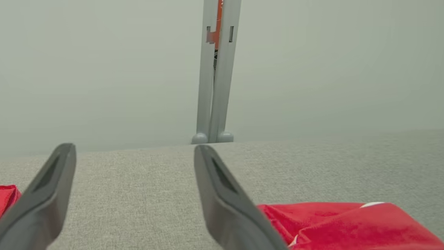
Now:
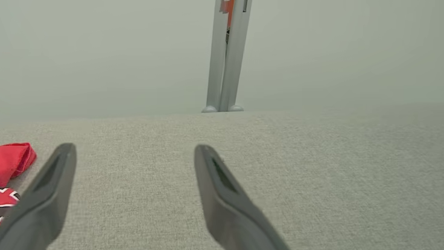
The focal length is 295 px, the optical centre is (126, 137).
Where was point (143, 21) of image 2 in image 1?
[131, 52]
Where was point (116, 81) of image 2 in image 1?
[105, 110]
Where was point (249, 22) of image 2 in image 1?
[235, 52]
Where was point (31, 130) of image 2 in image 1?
[18, 167]
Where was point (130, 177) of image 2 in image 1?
[119, 221]
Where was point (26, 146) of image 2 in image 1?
[12, 189]
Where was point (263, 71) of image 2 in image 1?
[251, 98]
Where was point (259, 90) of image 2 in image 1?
[247, 116]
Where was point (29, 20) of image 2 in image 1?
[18, 52]
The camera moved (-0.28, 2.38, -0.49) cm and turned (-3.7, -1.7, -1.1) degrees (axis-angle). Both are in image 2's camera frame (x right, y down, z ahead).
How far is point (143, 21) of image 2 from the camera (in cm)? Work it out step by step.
Same point in image 1: (131, 52)
Lens distortion: small
Without the rotation = (131, 52) rotated by (3.7, 1.7, 1.1) degrees = (142, 31)
Shift in y = 31 - 21 = 10 px
Pixels from centre = 31 - 137 = -106 px
Depth = (focal length * move down - pixels from centre * move ahead) / shift = (295 * 2.38 - (-106) * (-0.49)) / 10 = (702.1 - 51.94) / 10 = 650.16 / 10 = 65.0 cm
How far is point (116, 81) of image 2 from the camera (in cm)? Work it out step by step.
Same point in image 1: (105, 110)
Lens distortion: small
Without the rotation = (105, 110) rotated by (3.7, 1.7, 1.1) degrees = (114, 90)
Shift in y = 90 - 81 = 9 px, too small to triangulate
Depth: about 71.9 cm
